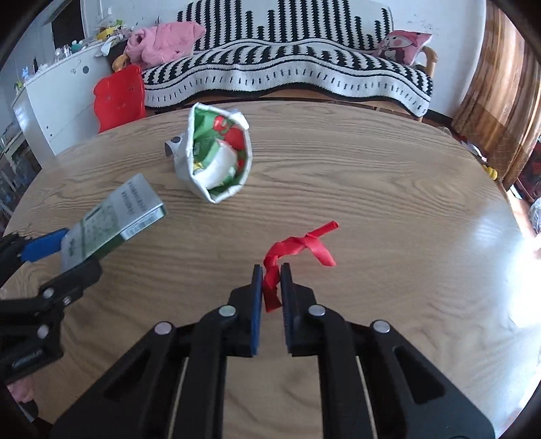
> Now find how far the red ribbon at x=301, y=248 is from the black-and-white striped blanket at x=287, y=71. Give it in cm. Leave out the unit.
82.3
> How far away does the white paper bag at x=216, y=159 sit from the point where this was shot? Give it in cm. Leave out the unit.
16.5
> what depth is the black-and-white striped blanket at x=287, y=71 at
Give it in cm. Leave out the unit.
67.2
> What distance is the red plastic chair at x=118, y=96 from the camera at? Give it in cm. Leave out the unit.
68.2
